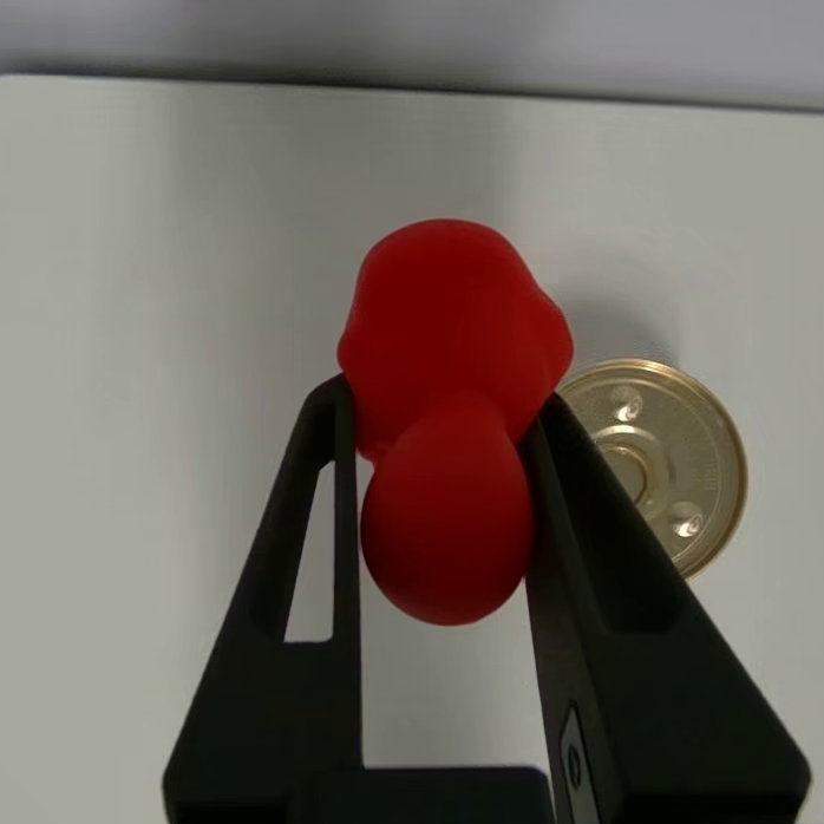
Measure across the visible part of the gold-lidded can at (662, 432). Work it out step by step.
Physical size ~ 6.0 cm
Edge pixels: (614, 360), (731, 533)
Apparent size = sqrt((731 - 614)**2 + (533 - 360)**2) = 209 px
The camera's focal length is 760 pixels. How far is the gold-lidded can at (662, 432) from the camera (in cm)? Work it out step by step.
Distance = focal length * physical size / apparent size = 760 * 6.0 / 209 = 21.8 cm
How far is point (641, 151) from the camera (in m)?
0.265
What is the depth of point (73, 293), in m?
0.267
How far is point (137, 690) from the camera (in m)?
0.253
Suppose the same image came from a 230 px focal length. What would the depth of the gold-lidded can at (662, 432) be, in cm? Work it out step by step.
Distance = focal length * physical size / apparent size = 230 * 6.0 / 209 = 6.6 cm
